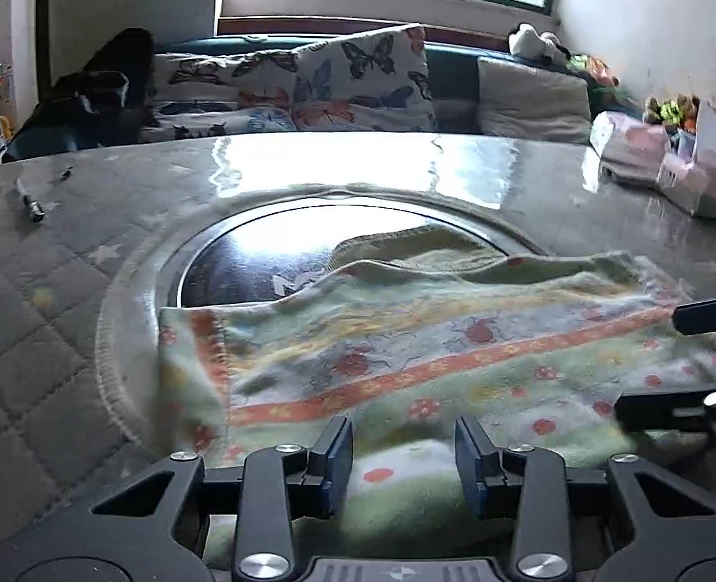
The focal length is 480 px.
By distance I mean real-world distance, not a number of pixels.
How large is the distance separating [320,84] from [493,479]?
6.263ft

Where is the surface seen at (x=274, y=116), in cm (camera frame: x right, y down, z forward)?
(-32.6, -66.1, 171.5)

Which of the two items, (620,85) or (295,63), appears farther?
(620,85)

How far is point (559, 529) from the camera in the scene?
0.066 metres

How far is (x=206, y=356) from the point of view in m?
0.207

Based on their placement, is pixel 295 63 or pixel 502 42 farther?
pixel 502 42

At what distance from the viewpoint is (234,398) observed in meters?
0.186

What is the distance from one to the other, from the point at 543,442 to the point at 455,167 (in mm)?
393

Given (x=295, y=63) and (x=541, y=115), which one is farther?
(x=541, y=115)

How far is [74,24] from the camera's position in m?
1.590

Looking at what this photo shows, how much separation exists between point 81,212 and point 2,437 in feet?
0.823

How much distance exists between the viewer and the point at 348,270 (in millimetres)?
260

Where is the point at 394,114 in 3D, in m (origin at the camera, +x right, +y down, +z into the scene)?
(0.138, -0.727, 1.872)

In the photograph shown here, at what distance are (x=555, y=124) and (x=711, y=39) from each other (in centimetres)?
93.5

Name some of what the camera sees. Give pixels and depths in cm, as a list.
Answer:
- pen [31, 201]: 36.2 cm
- green patterned cloth [401, 351]: 21.5 cm
- dark round inset [267, 255]: 31.7 cm
- table [17, 312]: 24.5 cm

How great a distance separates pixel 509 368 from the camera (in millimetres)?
203

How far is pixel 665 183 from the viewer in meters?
0.517

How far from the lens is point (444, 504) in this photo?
5.54 inches
